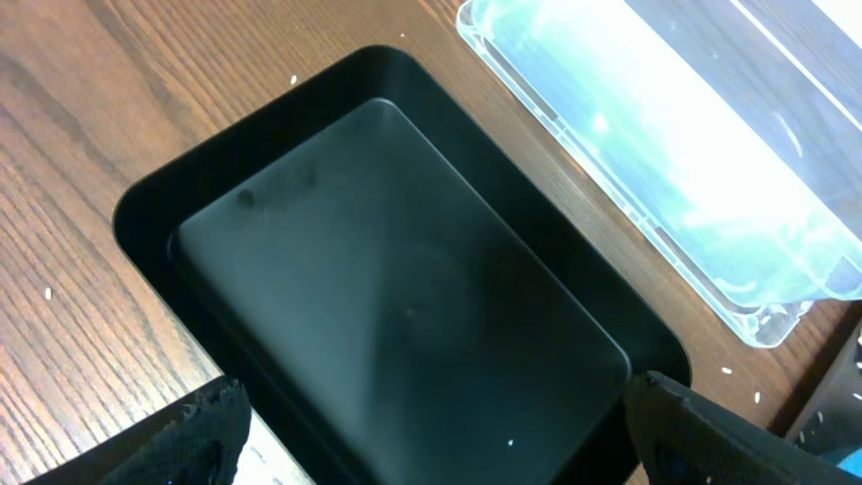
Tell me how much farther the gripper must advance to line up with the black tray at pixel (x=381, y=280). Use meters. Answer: It's 0.151m.
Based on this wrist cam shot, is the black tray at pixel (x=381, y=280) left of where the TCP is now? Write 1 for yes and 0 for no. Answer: 1
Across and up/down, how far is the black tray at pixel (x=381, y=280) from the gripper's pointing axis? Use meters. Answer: The gripper should go 0.030m left and 0.061m down.
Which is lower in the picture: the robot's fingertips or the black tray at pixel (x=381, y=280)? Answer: In the picture, the robot's fingertips appear lower than the black tray at pixel (x=381, y=280).
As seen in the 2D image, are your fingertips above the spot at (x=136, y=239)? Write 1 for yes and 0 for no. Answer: 0.
